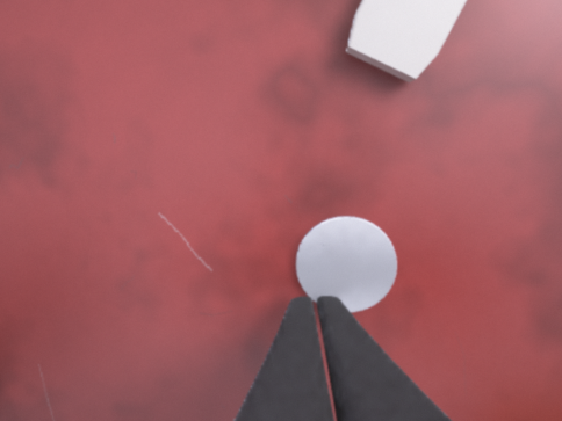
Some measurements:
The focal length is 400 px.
Find the distance between pixel x=370, y=149 and the camera. Measure in centimetres. Leave out the unit.
9.3
depth check: pixel x=35, y=350 vs pixel x=396, y=98, which is farther
pixel x=35, y=350
If you stretched a string from pixel x=35, y=350 straight to the coin at x=346, y=262, how long would it be in centimetres? Leave out the unit.
9.0
Estimate the distance from the camera to pixel x=21, y=213. Measure in centimetres. Leave out the unit.
10.5
Tell me how far into the scene the coin at x=346, y=262 sits, measured from the camera. Measure in centimetres. Leave out the unit.
9.7
How far from the camera would you say pixel x=532, y=115 is in centimetres? Leave out the unit.
8.9
What is the depth value of pixel x=191, y=238 in centimetres? Leave out the unit.
10.2
Please report the distance between the lens and pixel x=339, y=65. Measure in centimetres. Leave out the unit.
9.1
